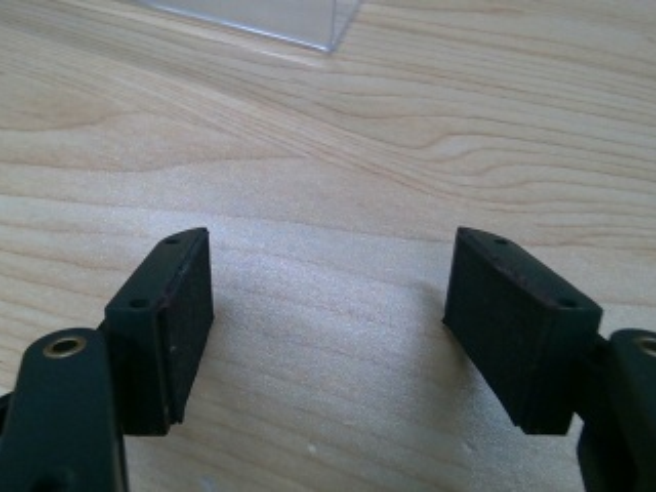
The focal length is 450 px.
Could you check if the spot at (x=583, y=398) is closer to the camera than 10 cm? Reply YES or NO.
YES.
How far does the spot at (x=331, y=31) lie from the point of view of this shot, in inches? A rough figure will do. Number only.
6
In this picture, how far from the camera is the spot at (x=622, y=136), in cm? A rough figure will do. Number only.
14
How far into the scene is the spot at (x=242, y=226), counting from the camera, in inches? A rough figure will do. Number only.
5
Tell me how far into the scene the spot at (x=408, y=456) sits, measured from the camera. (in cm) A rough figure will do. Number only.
9
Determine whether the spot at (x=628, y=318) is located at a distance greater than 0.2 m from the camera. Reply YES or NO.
NO.
